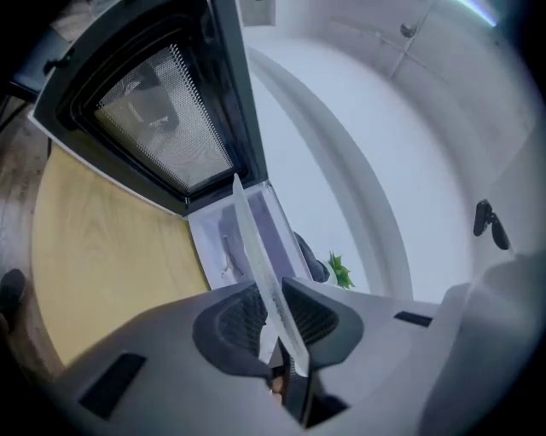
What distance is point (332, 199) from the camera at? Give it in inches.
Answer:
25.4 inches, roughly.
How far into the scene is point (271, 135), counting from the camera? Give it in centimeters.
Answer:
73.4 centimeters, roughly.
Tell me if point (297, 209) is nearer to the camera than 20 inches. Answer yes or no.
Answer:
no
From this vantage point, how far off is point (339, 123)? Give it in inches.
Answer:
Looks like 25.7 inches.
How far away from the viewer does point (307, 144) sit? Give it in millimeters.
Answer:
Point (307, 144) sits about 719 millimeters away.
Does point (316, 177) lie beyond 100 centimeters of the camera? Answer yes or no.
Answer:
no
